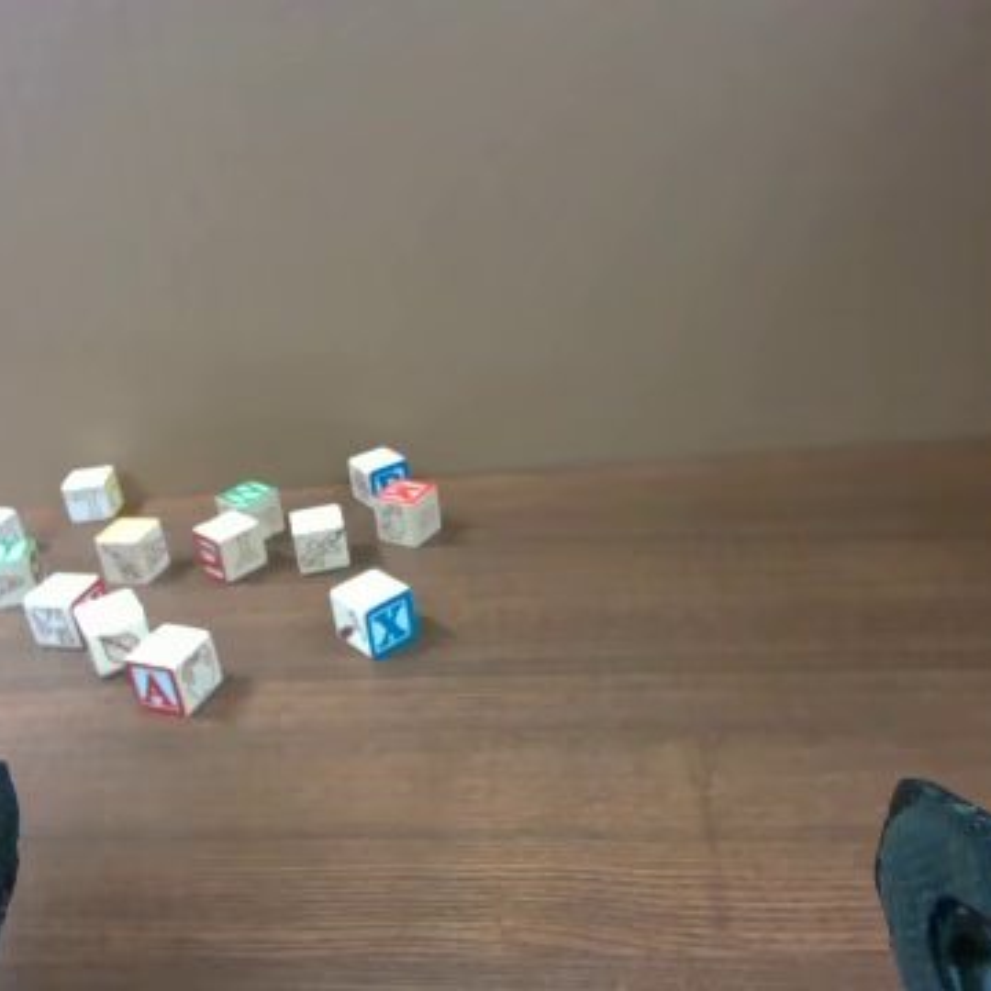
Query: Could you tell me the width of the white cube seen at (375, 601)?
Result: about 4.2 cm
